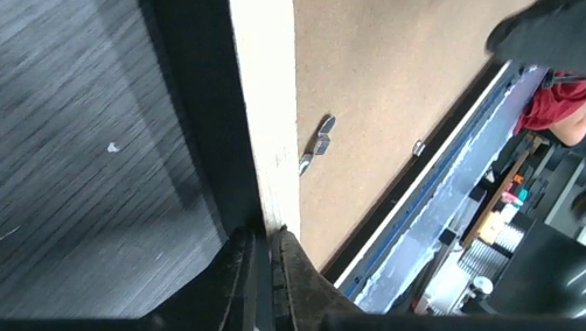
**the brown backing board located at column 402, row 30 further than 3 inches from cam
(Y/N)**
Y

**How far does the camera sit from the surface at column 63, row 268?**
4.2 inches

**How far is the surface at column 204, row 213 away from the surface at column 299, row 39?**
2.3 inches

